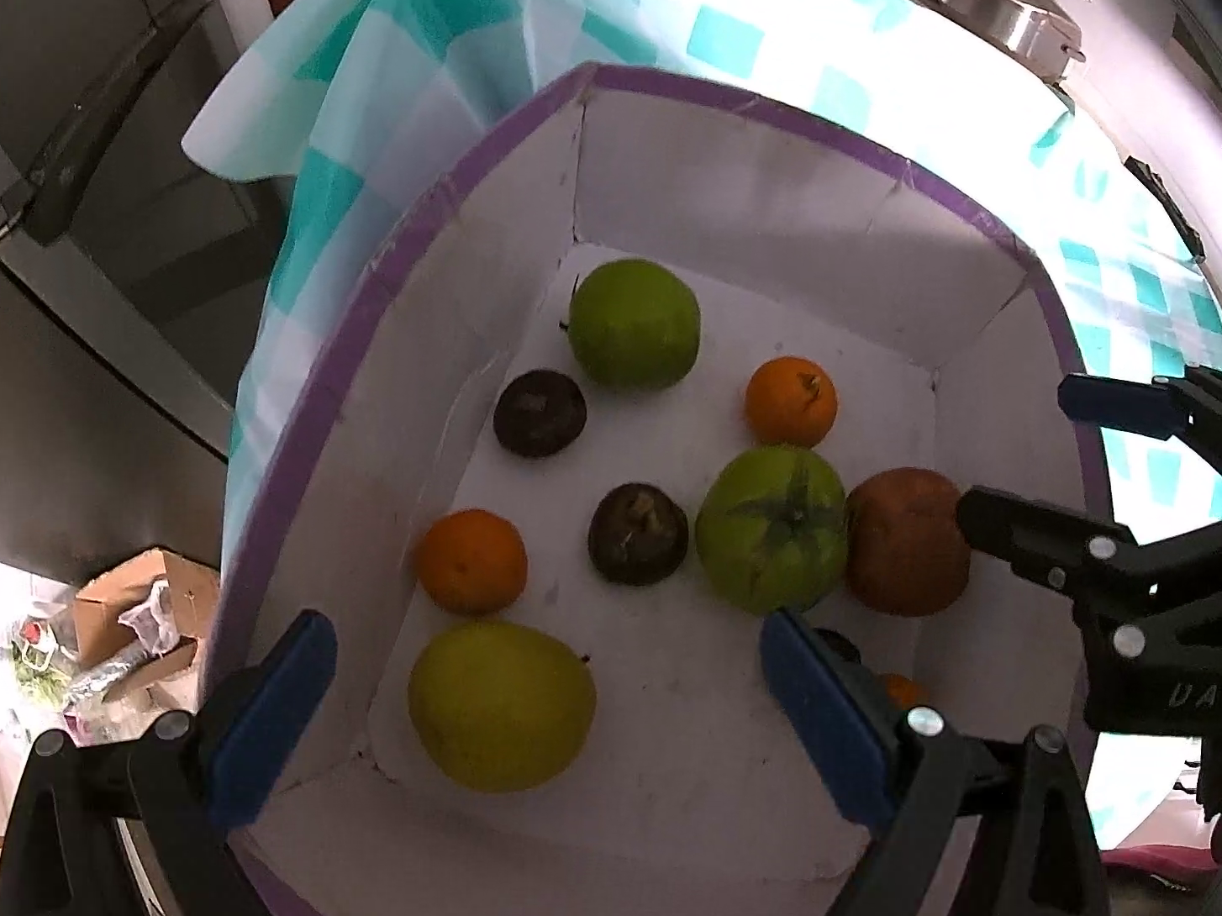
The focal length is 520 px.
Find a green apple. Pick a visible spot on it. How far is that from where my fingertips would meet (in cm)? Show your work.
Where the fingertips would meet: at (550, 610), depth ~ 13.1 cm
Green apple: at (634, 323), depth ~ 20.2 cm
Ahead = object depth - fingertip depth = 20.2 - 13.1 = 7.1 cm
Right of the fingertips ~ 3.4 cm
Down from the fingertips ~ -9.6 cm
Distance = sqrt(ahead**2 + right**2 + down**2) = sqrt(7.1**2 + 3.4**2 + (-9.6)**2) = 12.4 cm
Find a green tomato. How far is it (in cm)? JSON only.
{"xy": [773, 539], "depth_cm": 16.7}
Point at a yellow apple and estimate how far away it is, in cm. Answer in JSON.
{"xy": [498, 703], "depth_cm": 15.2}
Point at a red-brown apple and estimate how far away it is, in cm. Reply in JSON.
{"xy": [904, 539], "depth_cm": 16.9}
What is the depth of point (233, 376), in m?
0.465
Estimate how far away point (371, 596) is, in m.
0.172
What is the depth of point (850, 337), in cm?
25.8
